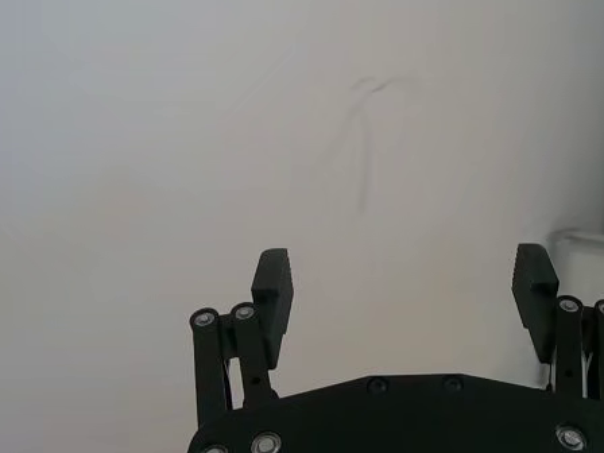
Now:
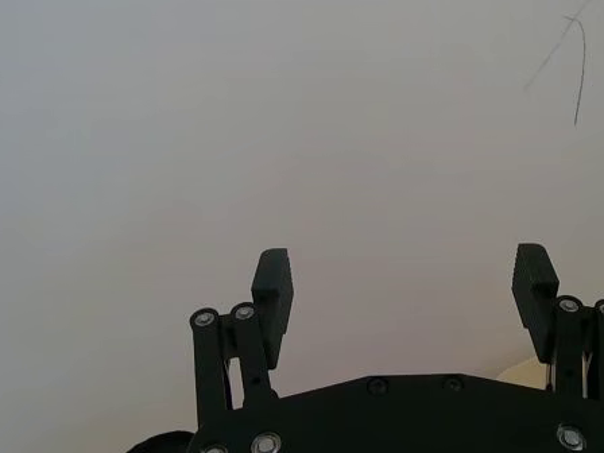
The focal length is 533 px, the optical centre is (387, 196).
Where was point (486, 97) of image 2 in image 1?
[260, 185]
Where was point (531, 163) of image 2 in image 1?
[314, 252]
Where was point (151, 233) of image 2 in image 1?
out of view
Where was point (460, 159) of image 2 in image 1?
[231, 251]
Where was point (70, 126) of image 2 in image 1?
out of view
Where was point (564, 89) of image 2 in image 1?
[347, 177]
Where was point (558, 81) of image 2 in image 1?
[341, 169]
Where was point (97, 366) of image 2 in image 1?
out of view
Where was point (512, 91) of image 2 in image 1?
[291, 178]
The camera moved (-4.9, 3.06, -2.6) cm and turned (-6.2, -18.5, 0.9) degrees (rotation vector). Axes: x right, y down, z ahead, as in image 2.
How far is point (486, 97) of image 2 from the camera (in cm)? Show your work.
Same point in image 1: (260, 185)
Lens distortion: small
With the camera's turn undone = (260, 185) rotated by (6.2, 18.5, -0.9) degrees = (434, 128)
Shift in x = 434 - 486 = -52 px
Pixels from centre = 434 - 387 = 47 px
Depth = (focal length * move right - pixels from centre * move ahead) / shift = (533 * (-4.9) - 47 * (-2.6)) / (-52) = (-2611.7 - (-122.2)) / (-52) = -2489.5 / (-52) = 47.9 cm
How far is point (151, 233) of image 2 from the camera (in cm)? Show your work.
Same point in image 1: out of view, so can't triangulate
Depth by eye ~ 35.7 cm
